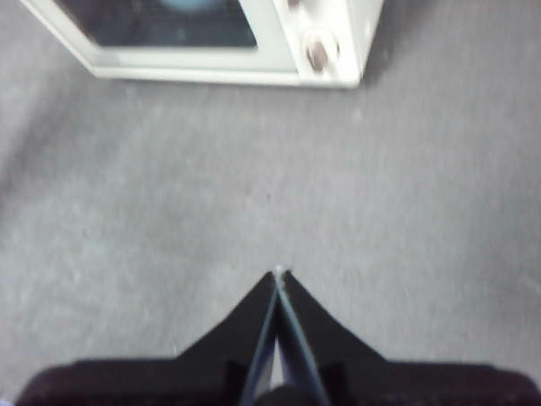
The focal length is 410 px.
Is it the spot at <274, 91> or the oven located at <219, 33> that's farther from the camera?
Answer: The spot at <274, 91>
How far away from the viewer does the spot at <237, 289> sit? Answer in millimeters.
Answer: 388 millimeters
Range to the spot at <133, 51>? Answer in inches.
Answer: 19.6 inches
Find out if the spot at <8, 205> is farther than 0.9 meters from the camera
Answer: No
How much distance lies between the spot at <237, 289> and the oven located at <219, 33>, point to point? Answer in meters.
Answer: 0.260 meters
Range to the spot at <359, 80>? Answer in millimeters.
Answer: 415 millimeters
